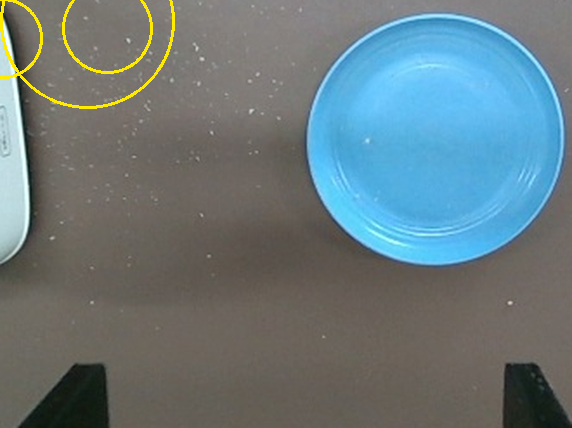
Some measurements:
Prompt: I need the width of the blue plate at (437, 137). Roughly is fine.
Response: Probably around 199 mm.

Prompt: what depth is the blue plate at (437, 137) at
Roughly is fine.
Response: It's 535 mm away.

